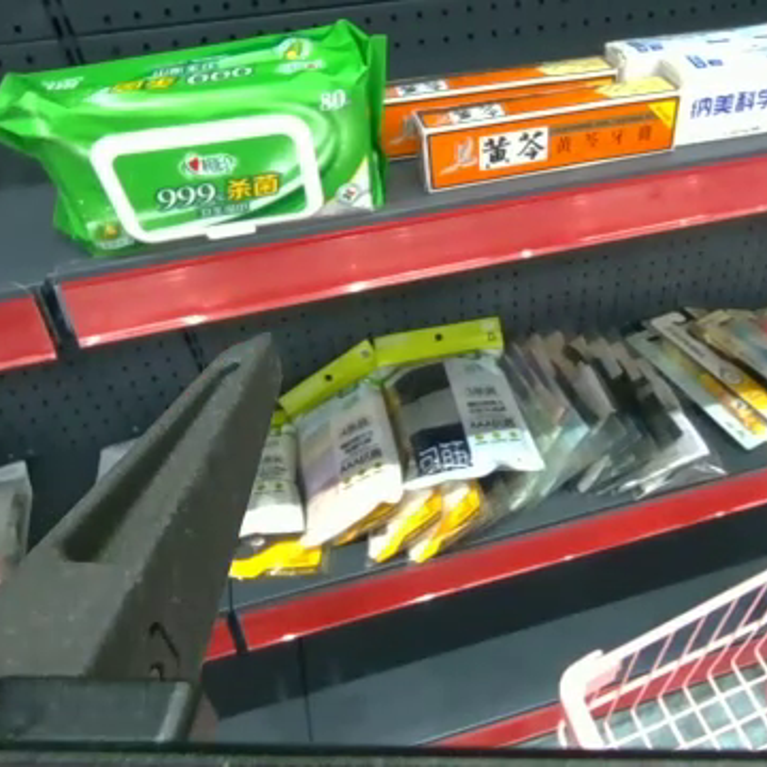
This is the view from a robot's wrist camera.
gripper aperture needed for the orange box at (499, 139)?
48 millimetres

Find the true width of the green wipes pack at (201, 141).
Something like 100 millimetres.

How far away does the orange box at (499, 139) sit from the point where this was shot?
I'd estimate 461 millimetres.

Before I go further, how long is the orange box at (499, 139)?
I'd say 178 millimetres.

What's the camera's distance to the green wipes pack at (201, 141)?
Around 375 millimetres.

